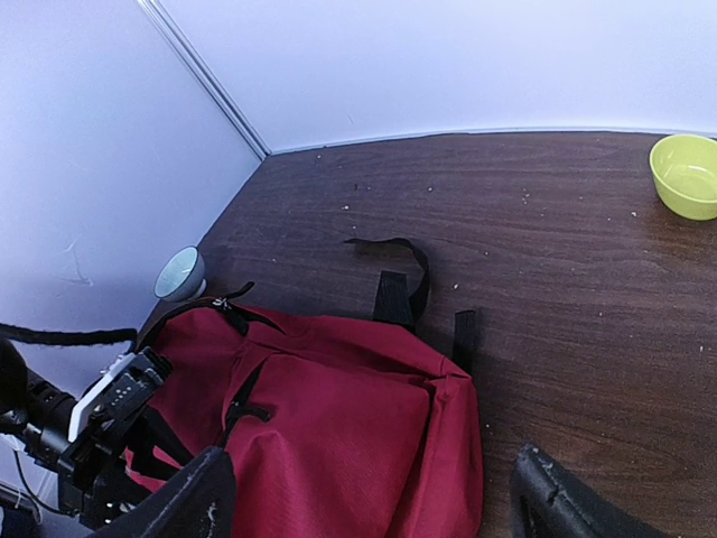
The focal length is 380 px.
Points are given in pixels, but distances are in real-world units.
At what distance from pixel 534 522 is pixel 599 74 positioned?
21.47 inches

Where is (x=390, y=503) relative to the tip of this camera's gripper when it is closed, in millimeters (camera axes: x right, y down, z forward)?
(17, 115, 143)

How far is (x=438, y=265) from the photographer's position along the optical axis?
1.441 ft

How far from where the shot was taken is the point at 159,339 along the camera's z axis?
1.426ft

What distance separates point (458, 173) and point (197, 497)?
0.522m

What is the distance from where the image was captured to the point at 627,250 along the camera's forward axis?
0.331 m

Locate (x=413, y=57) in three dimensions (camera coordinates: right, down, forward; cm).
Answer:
(7.9, -33.1, 53.8)

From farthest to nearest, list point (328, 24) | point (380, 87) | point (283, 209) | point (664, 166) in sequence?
point (283, 209) → point (380, 87) → point (328, 24) → point (664, 166)

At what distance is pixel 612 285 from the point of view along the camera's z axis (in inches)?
12.59

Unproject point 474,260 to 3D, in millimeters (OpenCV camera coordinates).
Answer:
(125, -7, 419)

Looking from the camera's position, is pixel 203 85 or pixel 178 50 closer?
pixel 178 50

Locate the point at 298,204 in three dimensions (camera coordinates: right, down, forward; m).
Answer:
(-0.117, -0.111, 0.670)

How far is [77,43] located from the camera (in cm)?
52.1

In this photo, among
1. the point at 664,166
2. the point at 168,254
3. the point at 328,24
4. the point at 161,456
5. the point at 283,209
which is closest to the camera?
the point at 161,456

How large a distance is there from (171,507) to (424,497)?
215mm

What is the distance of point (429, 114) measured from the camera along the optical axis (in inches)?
24.30

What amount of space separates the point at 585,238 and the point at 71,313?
87.0 cm

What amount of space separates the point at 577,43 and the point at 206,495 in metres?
0.574

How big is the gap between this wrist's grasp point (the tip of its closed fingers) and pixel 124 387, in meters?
0.180

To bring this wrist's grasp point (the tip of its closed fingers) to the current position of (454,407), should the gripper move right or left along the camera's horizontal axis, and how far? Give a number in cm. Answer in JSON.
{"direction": "right", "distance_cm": 6.4}

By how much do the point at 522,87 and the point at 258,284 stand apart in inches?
19.80

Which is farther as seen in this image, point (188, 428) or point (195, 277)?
point (195, 277)

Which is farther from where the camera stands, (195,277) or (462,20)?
(195,277)

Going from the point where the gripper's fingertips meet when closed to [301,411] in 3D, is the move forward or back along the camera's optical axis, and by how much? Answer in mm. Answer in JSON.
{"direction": "forward", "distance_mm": 174}

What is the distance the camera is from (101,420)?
0.647 ft

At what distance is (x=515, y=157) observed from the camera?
0.495 m

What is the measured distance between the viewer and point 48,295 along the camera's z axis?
56.2 centimetres
